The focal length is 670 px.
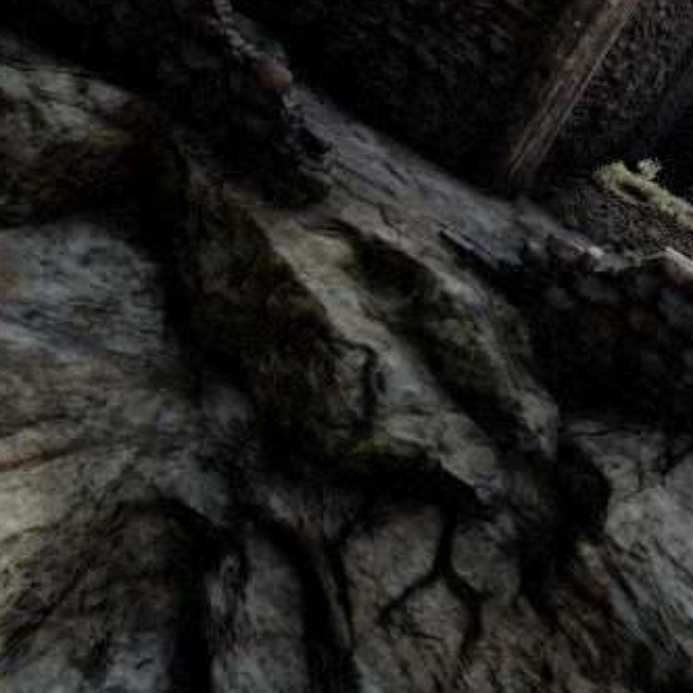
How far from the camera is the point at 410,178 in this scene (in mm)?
5303

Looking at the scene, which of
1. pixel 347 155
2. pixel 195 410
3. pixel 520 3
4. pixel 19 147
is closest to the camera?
pixel 19 147

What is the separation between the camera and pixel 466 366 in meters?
4.06

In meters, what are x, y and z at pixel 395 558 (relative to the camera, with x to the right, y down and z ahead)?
(0.26, 1.15, 3.75)

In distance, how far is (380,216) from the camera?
431 centimetres

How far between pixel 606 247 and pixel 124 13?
4902mm

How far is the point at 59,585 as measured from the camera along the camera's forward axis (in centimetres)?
321

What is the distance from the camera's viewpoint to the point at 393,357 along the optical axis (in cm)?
386

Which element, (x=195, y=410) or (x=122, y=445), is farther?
(x=195, y=410)

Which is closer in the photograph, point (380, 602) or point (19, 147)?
point (19, 147)

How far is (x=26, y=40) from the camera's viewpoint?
4.09m

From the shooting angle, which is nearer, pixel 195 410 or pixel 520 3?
pixel 195 410

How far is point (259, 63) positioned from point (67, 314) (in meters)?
1.79

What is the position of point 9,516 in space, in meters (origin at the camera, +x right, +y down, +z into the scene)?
(-1.47, 0.73, 2.92)

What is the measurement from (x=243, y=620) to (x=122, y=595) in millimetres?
677

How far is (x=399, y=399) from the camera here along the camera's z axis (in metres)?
3.82

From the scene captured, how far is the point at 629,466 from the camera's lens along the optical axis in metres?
3.85

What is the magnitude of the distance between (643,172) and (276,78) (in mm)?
9233

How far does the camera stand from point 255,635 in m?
3.77

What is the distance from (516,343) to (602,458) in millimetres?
847

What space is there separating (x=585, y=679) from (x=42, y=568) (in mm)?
2709

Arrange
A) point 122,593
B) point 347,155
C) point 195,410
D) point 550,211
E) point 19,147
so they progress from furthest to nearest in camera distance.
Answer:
1. point 550,211
2. point 347,155
3. point 195,410
4. point 122,593
5. point 19,147

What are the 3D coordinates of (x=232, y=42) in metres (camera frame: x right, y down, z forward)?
(-0.67, -1.79, 3.79)
